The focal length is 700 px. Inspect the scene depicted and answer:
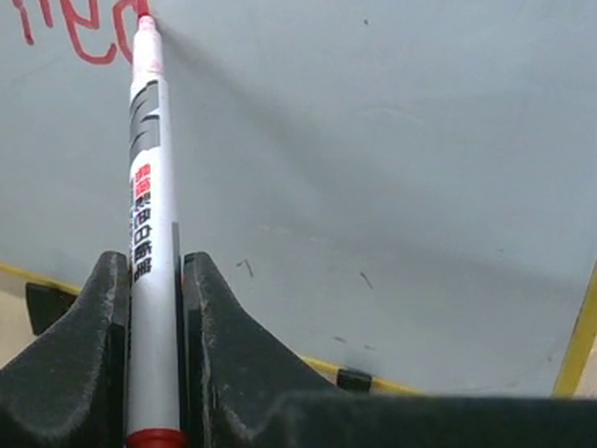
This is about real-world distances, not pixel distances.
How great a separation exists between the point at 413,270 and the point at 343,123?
62 mm

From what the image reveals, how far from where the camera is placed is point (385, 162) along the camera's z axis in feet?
0.690

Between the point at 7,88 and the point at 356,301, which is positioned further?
the point at 356,301

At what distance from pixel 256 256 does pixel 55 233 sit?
0.095 meters

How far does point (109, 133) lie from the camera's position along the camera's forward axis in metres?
0.237

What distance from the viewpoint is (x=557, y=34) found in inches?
6.62

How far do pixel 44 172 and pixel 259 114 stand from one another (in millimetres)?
104

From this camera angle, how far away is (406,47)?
18.0 centimetres

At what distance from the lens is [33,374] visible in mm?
84

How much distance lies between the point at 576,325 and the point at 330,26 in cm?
12.3

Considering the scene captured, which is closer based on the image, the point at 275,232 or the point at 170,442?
the point at 170,442

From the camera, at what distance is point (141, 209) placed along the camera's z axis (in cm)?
14.2

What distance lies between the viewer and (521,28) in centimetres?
16.9

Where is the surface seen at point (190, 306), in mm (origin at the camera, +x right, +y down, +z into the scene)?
(-19, 15, 125)

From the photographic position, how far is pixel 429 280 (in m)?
0.241

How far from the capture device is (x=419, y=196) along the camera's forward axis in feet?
0.709

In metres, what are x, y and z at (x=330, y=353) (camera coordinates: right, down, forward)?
(0.012, 0.052, 0.293)

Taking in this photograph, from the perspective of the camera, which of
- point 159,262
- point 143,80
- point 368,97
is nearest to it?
point 159,262

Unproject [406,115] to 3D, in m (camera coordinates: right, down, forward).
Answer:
(0.028, -0.029, 0.196)

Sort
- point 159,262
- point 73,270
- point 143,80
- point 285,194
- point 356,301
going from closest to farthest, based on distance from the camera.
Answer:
point 159,262 → point 143,80 → point 285,194 → point 356,301 → point 73,270

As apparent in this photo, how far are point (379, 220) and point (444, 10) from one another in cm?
7.6

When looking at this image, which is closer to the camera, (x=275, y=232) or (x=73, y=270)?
(x=275, y=232)

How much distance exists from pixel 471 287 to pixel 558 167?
5.7 centimetres
